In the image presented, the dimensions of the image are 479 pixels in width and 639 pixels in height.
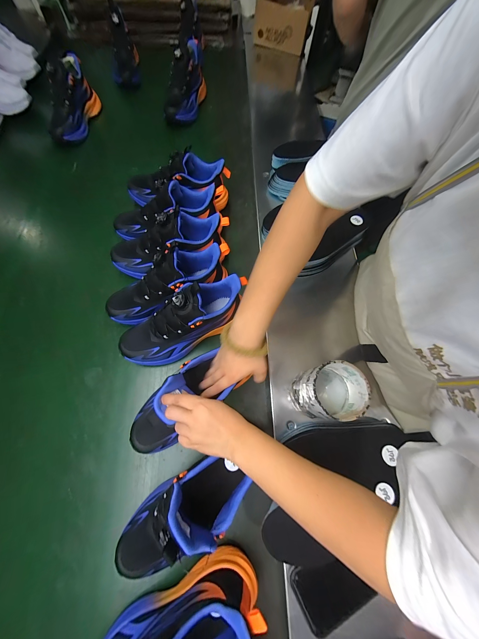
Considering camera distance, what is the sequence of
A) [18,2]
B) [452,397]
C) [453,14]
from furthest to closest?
1. [18,2]
2. [452,397]
3. [453,14]

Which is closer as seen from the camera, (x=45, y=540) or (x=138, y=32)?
(x=45, y=540)

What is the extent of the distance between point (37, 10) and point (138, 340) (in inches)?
53.50

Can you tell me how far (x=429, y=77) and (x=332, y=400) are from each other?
1.212 feet

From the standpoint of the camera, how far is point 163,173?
528 millimetres

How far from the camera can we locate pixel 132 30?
906 millimetres

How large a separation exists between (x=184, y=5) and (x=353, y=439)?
145.7cm

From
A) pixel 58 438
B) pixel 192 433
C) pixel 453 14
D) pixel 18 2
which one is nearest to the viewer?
pixel 453 14

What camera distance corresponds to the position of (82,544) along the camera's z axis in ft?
1.170

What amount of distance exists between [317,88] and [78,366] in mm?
1455

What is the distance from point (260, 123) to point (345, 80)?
0.375 metres

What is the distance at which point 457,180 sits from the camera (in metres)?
0.171

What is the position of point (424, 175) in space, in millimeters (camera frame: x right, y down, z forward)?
(166, -129, 199)

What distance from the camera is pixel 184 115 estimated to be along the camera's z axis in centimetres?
72.3

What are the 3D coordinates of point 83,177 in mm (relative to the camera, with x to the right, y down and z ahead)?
(-590, -535, 836)

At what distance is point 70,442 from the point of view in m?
0.403

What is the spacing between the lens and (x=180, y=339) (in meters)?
0.417

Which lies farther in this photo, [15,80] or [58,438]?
[15,80]

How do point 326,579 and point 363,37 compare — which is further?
point 363,37

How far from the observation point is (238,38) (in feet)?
3.292

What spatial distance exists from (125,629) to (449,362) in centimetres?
51.9

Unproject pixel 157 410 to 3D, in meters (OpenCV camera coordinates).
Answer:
(-0.116, 0.129, 0.313)

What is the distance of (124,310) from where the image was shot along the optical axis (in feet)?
1.457
